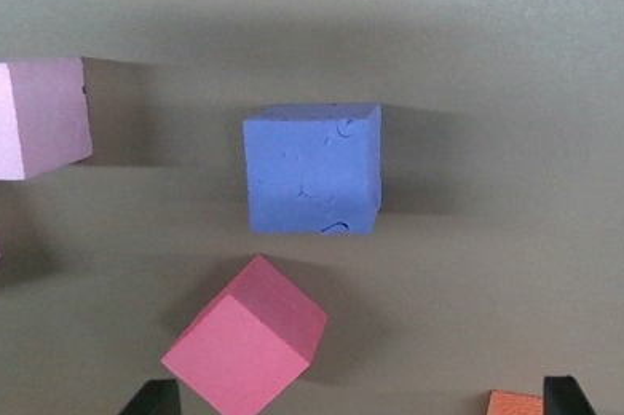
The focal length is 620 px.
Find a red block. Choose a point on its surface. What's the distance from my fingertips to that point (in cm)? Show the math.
Where the fingertips would meet: pixel (363, 387), depth ≈ 16.4 cm
Red block: pixel (244, 339), depth ≈ 33.0 cm
Forward = object depth − fingertip depth = 33.0 − 16.4 = 16.6 cm
Right of the fingertips ≈ -7.4 cm
Down from the fingertips ≈ 3.5 cm
Distance = √(forward² + right² + down²) = √(16.6² + (-7.4)² + 3.5²) = 18.5 cm
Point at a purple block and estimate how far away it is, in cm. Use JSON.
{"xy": [313, 169], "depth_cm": 30.8}
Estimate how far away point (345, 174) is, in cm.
30.8
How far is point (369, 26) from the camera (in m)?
0.348
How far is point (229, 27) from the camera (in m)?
0.352
